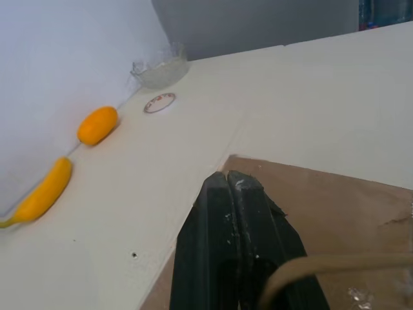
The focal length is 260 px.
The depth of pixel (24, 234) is forty-four centimetres.
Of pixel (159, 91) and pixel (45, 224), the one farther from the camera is pixel (159, 91).
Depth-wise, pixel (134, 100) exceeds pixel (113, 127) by ten centimetres.
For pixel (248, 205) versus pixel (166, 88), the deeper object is pixel (166, 88).
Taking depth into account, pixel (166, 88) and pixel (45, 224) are forty-three centimetres apart.
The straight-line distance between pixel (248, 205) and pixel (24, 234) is fifty-one centimetres.
